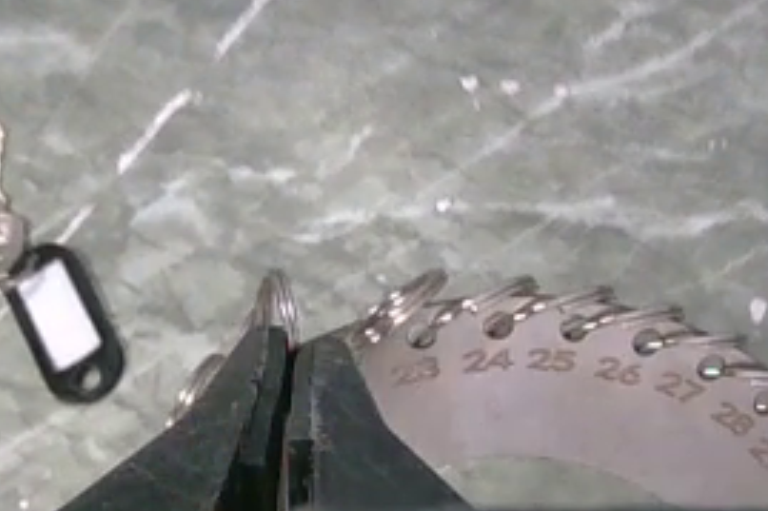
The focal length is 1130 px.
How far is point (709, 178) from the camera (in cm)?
27.0
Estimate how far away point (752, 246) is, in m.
0.261
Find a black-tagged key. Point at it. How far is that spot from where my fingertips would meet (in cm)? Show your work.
Where the fingertips would meet: pixel (317, 347), depth ≈ 14.9 cm
Black-tagged key: pixel (55, 301), depth ≈ 30.0 cm
Ahead = object depth - fingertip depth = 30.0 - 14.9 = 15.1 cm
Right of the fingertips ≈ -7.3 cm
Down from the fingertips ≈ 0.5 cm
Distance = √(ahead² + right² + down²) = √(15.1² + (-7.3)² + 0.5²) = 16.8 cm
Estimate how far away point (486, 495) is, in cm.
25.5
